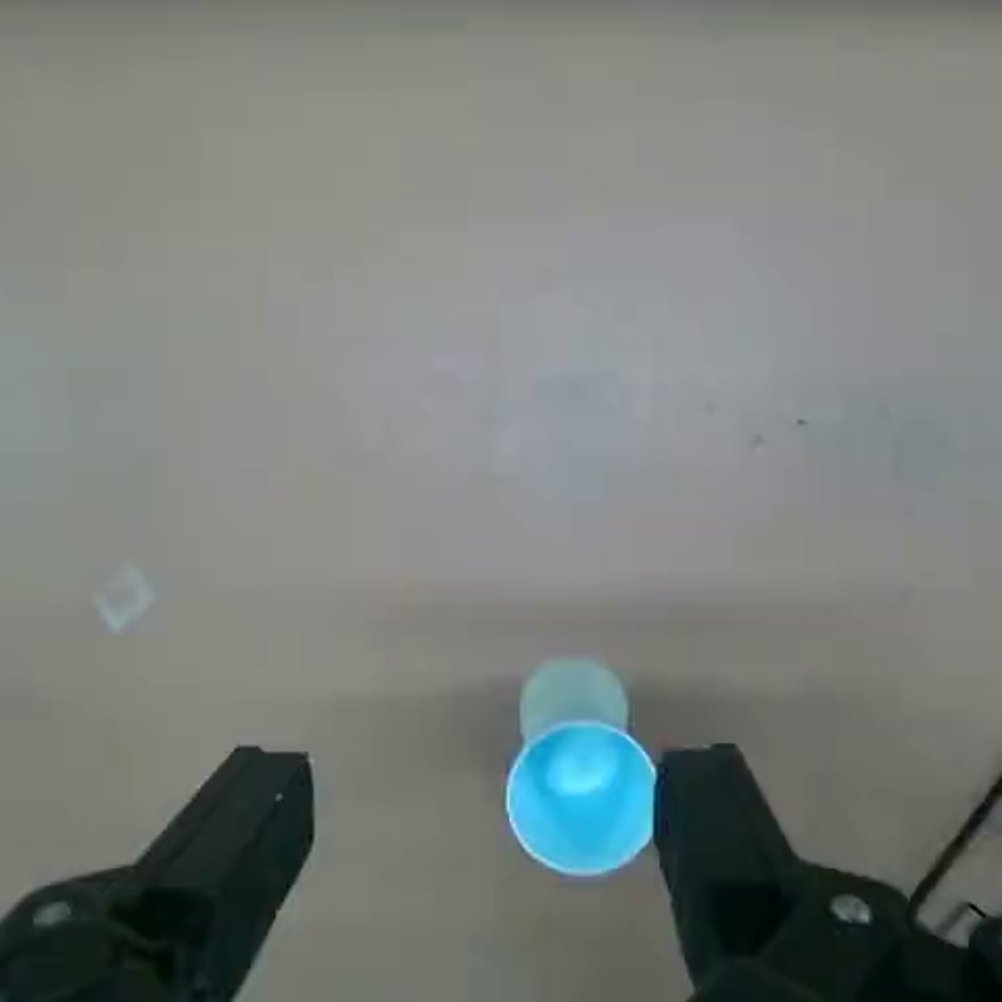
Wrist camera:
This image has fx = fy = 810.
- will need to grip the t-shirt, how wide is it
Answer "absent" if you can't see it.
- absent
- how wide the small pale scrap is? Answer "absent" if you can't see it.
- 4.6 centimeters
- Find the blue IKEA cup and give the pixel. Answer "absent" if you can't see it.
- (581, 794)
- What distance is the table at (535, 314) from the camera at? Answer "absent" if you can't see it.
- 54.7 centimeters
